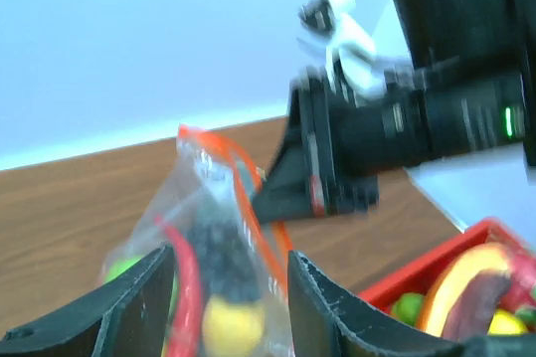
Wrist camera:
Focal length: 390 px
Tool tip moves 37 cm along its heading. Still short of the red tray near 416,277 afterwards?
no
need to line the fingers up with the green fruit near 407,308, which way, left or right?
right
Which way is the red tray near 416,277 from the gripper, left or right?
right
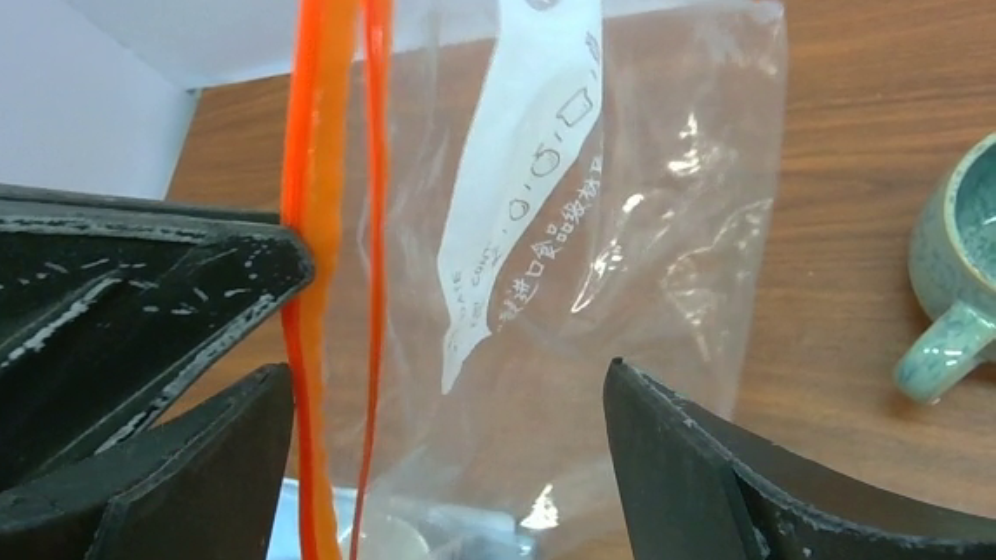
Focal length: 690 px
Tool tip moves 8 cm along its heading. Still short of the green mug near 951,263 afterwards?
yes
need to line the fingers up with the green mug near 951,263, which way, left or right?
right
